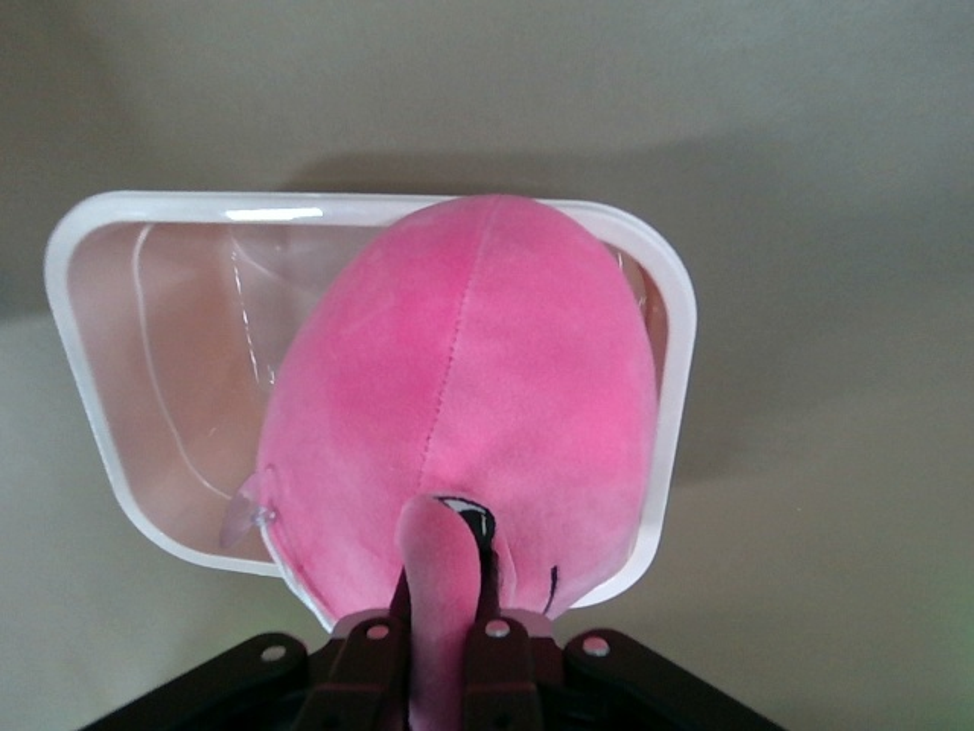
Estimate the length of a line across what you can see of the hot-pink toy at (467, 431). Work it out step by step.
Real span ≈ 15.0 cm
Endpoints: (301, 595), (624, 278)
Apparent span = √((624 - 301)² + (595 - 278)²) = 453 px
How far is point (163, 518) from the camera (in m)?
0.370
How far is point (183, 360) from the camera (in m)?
0.394
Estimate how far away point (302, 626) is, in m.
0.585
